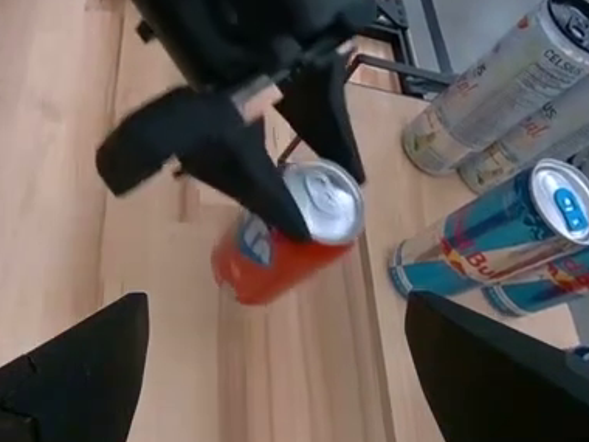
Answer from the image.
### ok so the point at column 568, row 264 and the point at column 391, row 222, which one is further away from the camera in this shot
point at column 391, row 222

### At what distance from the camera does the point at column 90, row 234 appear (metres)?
0.450

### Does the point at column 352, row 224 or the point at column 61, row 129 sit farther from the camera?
point at column 61, row 129

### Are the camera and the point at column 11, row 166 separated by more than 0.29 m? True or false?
True.

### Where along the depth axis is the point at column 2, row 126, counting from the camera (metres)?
0.456

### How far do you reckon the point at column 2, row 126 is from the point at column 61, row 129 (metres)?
0.054

